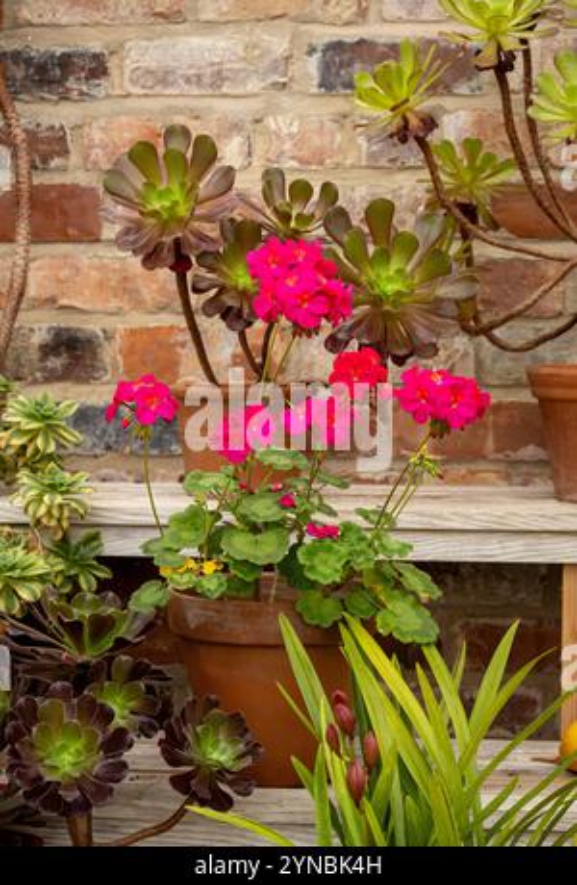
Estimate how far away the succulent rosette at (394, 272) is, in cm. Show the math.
Endpoints: (390, 200), (390, 362)
Actual span ~ 19.5 cm
Span in the image = 362 - 200 = 162 px
Focal length ~ 2470 px
Depth = focal length * actual span / span in the image = 2470 * 19.5 / 162 = 297.3 cm
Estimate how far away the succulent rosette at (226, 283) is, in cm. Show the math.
Endpoints: (241, 219), (232, 331)
Actual span ~ 13.6 cm
Span in the image = sqrt((241 - 232)**2 + (331 - 219)**2) = 112 px
Depth = focal length * actual span / span in the image = 2470 * 13.6 / 112 = 299.9 cm
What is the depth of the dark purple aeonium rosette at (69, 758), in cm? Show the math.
Endpoints: (64, 683), (65, 817)
Actual span ~ 14.6 cm
Span in the image = sqrt((65 - 64)**2 + (817 - 683)**2) = 134 px
Depth = focal length * actual span / span in the image = 2470 * 14.6 / 134 = 269.1 cm
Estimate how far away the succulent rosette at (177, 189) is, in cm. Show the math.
Endpoints: (169, 125), (169, 269)
Actual span ~ 17.2 cm
Span in the image = 269 - 125 = 144 px
Depth = focal length * actual span / span in the image = 2470 * 17.2 / 144 = 295.0 cm
